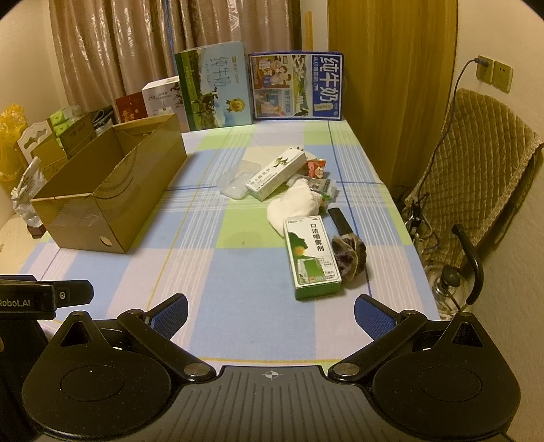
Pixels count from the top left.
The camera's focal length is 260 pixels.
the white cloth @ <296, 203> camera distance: 38.8 cm
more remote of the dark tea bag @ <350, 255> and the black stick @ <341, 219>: The black stick
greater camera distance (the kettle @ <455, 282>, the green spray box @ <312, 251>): The kettle
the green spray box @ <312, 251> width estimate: 5.7 cm
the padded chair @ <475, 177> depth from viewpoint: 57.7 cm
